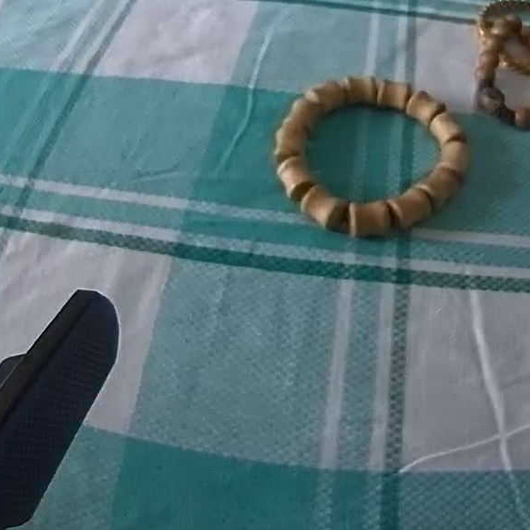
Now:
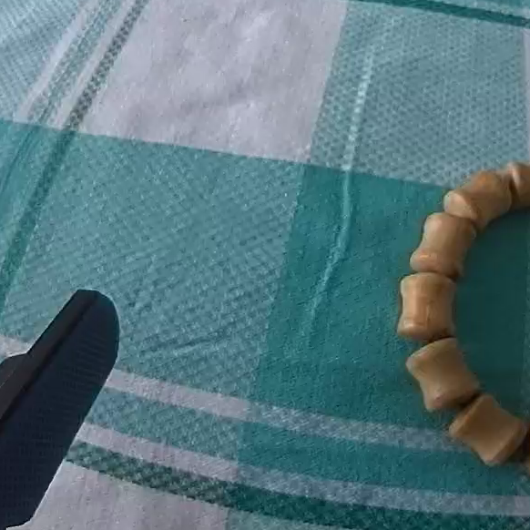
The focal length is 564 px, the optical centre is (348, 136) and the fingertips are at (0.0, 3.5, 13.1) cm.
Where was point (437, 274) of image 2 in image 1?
[295, 125]
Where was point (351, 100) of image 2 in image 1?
[256, 53]
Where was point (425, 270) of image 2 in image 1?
[289, 124]
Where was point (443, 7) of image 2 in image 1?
[320, 3]
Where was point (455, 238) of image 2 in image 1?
[307, 110]
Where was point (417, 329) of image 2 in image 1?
[281, 152]
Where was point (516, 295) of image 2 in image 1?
[347, 146]
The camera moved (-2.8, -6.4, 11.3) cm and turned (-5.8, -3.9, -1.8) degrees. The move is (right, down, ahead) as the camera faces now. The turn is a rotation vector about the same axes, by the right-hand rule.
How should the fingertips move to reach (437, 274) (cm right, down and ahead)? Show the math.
Match in image 1: (295, 125)
Lens distortion: small
With the camera's turn undone = (295, 125) rotated by (5.8, 3.9, 1.8) degrees = (335, 67)
Shift in y = 67 - 274 = -207 px
Pixels from centre = 67 - 136 = -69 px
Depth = (focal length * move down - pixels from centre * move ahead) / shift = (564 * (-6.4) - (-69) * 11.3) / (-207) = (-3609.6 - (-779.7)) / (-207) = -2829.9 / (-207) = 13.7 cm
Right of the camera = (x - centre x) * depth / focal length = (437 - 348) * 13.7 / 564 = 2.2 cm
Down from the camera = (y - centre y) * depth / focal length = (274 - 136) * 13.7 / 564 = 3.4 cm
Offset = (right, down, depth) - fingertips = (2.2, 3.4, 13.7) - (0.0, 3.5, 13.1) = (2.2, -0.1, 0.6) cm
Is that point where the fingertips would close? maybe
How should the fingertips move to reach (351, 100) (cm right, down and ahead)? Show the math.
Match in image 1: (256, 53)
Lens distortion: small
With the camera's turn undone = (256, 53) rotated by (5.8, 3.9, 1.8) degrees = (297, -8)
Shift in y = -8 - 100 = -108 px
Pixels from centre = -8 - 136 = -144 px
Depth = (focal length * move down - pixels from centre * move ahead) / shift = (564 * (-6.4) - (-144) * 11.3) / (-108) = (-3609.6 - (-1627.2)) / (-108) = -1982.4 / (-108) = 18.4 cm
Right of the camera = (x - centre x) * depth / focal length = (351 - 348) * 18.4 / 564 = 0.1 cm
Down from the camera = (y - centre y) * depth / focal length = (100 - 136) * 18.4 / 564 = -1.2 cm
Offset = (right, down, depth) - fingertips = (0.1, -1.2, 18.4) - (0.0, 3.5, 13.1) = (0.1, -4.7, 5.3) cm
Is that point where the fingertips would close? no
